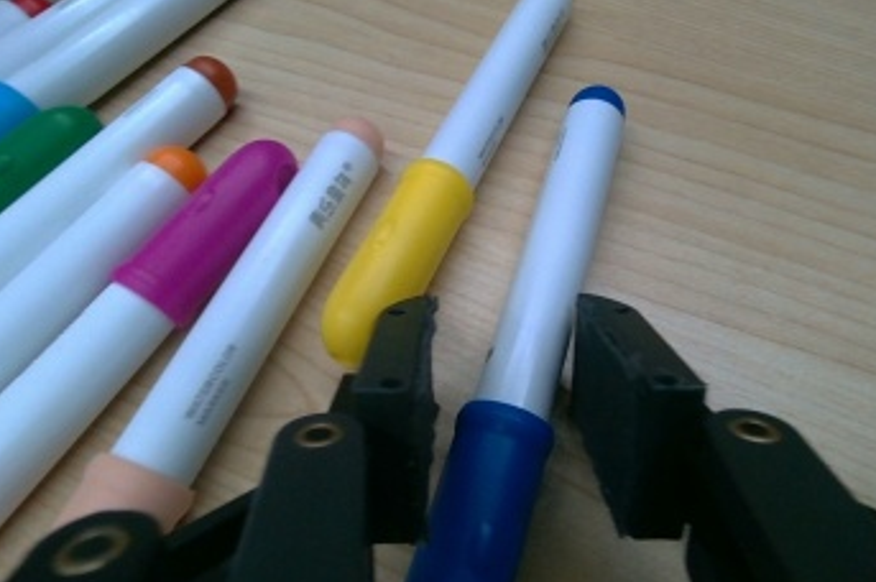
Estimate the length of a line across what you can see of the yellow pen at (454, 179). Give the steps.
Real size ≈ 1.4 cm
Endpoints: (421, 159), (473, 191)
Size in pixels = sqrt((473 - 421)^2 + (191 - 159)^2) = 61 px
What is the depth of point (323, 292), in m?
0.12
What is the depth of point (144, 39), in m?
0.15
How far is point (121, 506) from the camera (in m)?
0.09
